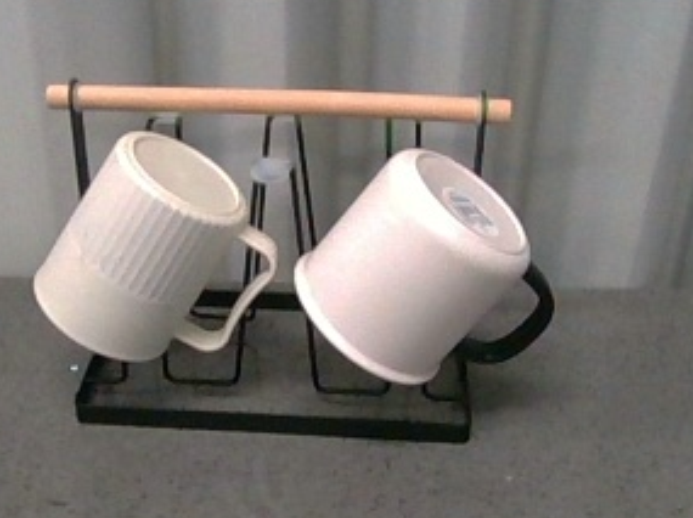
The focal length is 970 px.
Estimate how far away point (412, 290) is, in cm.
46.2
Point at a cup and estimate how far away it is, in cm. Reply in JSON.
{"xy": [156, 224], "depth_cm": 46.8}
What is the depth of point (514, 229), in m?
0.481
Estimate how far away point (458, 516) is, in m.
0.491
